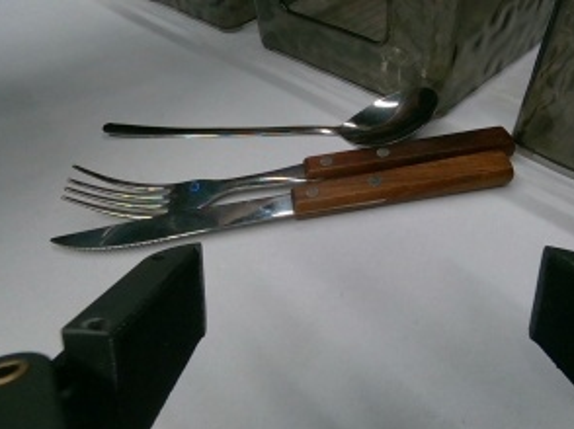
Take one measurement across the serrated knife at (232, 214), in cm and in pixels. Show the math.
Actual size ~ 19.7 cm
Edges: (62, 245), (510, 165)
Size in the image = sqrt((510 - 62)**2 + (245 - 165)**2) = 455 px
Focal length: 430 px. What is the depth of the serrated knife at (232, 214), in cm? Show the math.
Depth = focal length * actual size / size in the image = 430 * 19.7 / 455 = 18.6 cm
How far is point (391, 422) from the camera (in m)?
0.128
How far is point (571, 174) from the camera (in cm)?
18.8
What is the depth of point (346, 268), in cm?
16.6
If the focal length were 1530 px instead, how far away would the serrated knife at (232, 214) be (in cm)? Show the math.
Depth = focal length * actual size / size in the image = 1530 * 19.7 / 455 = 66.2 cm
